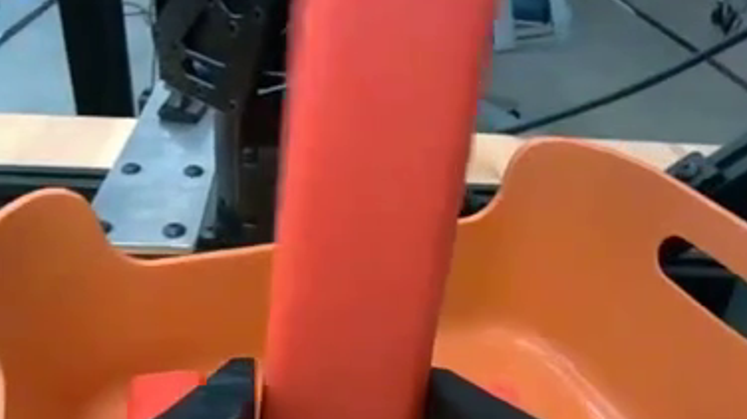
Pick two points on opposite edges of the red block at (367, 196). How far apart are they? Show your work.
Physical size: about 2.5 cm
Edge pixels: (280, 189), (458, 205)
Size in the image = sqrt((458 - 280)^2 + (205 - 189)^2) = 179 px
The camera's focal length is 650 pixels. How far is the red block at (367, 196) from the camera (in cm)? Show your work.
Depth = focal length * physical size / size in the image = 650 * 2.5 / 179 = 9.1 cm
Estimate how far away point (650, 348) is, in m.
0.203
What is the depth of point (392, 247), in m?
0.090
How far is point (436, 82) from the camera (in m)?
0.083
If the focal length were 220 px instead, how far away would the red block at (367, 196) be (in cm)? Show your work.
Depth = focal length * physical size / size in the image = 220 * 2.5 / 179 = 3.1 cm
